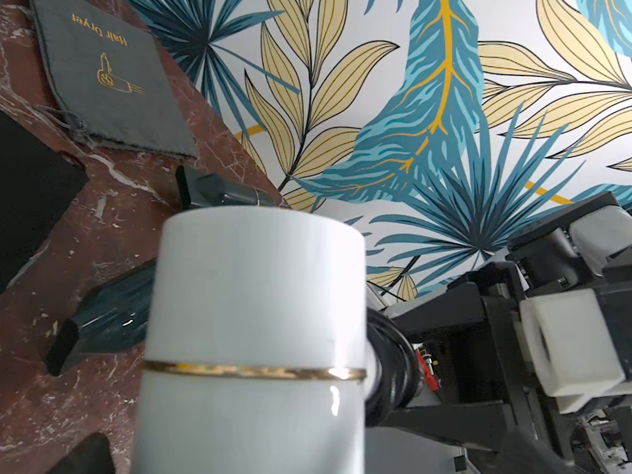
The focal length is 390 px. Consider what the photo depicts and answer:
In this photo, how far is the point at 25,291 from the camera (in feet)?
1.17

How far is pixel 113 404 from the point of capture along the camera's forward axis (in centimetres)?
38.0

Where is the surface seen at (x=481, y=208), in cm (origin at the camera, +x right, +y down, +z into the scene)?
(35.0, -5.7, 84.3)

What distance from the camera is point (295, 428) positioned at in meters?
0.08

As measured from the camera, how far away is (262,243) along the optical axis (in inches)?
3.38

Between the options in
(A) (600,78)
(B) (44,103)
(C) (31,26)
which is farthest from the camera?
(A) (600,78)

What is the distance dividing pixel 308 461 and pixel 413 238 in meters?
0.85

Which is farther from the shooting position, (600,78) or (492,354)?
(600,78)

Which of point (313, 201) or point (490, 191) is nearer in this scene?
point (490, 191)

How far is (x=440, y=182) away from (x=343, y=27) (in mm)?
346

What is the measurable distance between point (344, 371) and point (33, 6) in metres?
0.61

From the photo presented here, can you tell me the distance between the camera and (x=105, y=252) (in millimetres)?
438

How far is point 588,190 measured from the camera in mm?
790

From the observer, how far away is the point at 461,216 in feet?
2.82

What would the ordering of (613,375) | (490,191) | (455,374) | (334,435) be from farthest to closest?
(490,191) > (455,374) > (613,375) > (334,435)

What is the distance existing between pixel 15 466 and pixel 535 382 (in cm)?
36.8

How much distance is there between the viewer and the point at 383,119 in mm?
770

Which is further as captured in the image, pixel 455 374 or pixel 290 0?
pixel 290 0

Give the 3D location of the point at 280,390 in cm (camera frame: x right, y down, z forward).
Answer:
(-0.7, 2.9, 8.2)

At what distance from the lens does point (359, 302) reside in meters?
0.10

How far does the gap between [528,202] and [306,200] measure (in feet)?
1.53

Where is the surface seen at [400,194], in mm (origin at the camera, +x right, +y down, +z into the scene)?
(180, -87, 851)

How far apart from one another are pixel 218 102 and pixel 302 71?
0.631ft
